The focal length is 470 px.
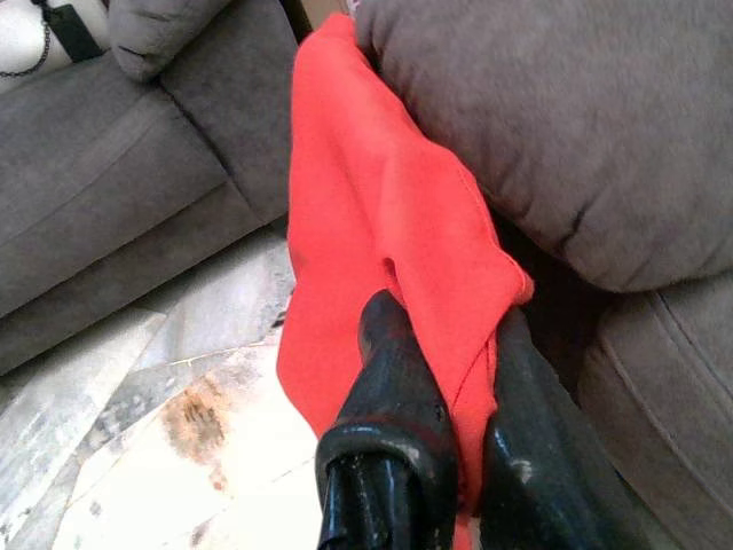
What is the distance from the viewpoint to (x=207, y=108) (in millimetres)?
782

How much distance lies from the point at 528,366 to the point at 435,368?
0.012 meters

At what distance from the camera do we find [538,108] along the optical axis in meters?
0.206

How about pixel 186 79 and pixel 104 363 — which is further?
pixel 104 363

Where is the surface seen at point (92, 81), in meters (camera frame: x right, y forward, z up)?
(-0.470, 0.800, 0.325)

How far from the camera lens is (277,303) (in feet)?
3.099

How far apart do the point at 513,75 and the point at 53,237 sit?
0.843m

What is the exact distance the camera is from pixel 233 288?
1.020 m

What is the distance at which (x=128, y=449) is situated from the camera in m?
0.853

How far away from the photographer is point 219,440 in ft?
2.611

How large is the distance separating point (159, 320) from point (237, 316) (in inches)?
8.34

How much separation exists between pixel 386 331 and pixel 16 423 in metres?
1.245

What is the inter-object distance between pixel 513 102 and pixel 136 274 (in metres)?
0.902

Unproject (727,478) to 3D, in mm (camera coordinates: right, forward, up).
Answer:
(184, 234, -105)

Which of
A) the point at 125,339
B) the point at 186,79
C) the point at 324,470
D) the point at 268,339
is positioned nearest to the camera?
the point at 324,470

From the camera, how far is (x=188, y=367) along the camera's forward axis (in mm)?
924

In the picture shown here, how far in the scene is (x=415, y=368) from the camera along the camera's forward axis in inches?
2.40

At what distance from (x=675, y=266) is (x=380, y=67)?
0.202m

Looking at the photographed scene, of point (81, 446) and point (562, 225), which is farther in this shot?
point (81, 446)

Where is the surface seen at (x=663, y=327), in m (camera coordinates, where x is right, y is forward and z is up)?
(0.161, 0.248, -0.031)

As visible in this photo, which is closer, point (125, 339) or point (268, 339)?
point (268, 339)

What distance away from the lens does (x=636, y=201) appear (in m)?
0.201

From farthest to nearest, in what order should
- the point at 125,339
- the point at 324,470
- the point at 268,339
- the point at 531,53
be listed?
the point at 125,339, the point at 268,339, the point at 531,53, the point at 324,470
